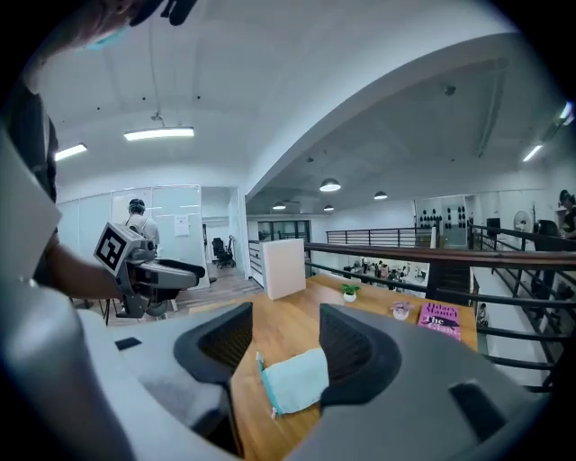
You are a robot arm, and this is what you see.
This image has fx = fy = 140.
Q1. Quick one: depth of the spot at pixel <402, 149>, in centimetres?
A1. It's 281 cm away.

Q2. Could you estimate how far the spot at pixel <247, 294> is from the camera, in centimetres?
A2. Its depth is about 245 cm.

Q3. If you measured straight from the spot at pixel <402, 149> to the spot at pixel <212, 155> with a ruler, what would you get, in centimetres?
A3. They're about 510 cm apart.

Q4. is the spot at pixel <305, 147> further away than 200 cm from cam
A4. no

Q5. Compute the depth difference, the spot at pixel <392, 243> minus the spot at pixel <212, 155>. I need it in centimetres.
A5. The spot at pixel <392, 243> is farther by 197 cm.

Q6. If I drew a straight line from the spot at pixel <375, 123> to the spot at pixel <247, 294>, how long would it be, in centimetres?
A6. Looks like 449 cm.

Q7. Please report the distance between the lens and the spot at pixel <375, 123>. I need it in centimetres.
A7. 216 cm or so.

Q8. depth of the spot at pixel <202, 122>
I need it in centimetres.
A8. I'd say 203 cm.

